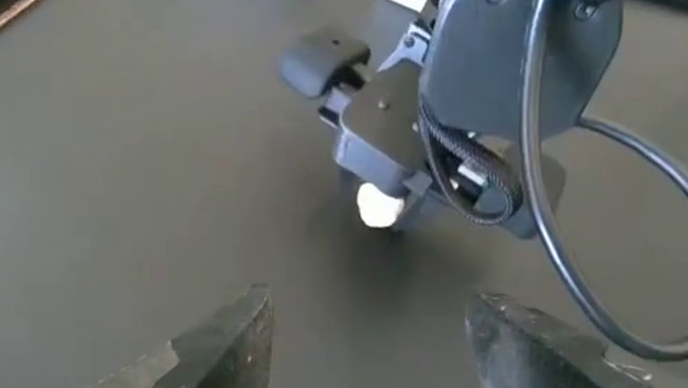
The point at x=615, y=365 closer than the point at x=578, y=183? Yes or no?
Yes.

the camera and the point at x=429, y=374 more than 30in apart? Yes or no?
No.

Pick the farther one: the point at x=202, y=211 or the point at x=349, y=29.
The point at x=349, y=29.

I'm wondering how far the point at x=180, y=99 is from the point at x=202, y=211.
~4.6in.

So how far away from us is the point at x=180, y=99 in this picture?
~15.9in.

What's the distance between the point at x=615, y=365 and the point at x=349, y=29?
~17.8in.

